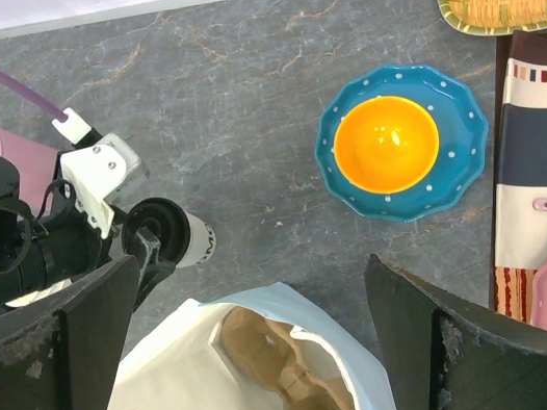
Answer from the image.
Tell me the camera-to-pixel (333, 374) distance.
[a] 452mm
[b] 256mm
a

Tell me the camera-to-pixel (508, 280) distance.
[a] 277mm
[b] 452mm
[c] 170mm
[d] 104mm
b

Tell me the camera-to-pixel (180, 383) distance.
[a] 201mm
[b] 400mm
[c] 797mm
b

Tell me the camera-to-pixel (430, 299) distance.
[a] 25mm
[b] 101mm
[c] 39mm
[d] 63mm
b

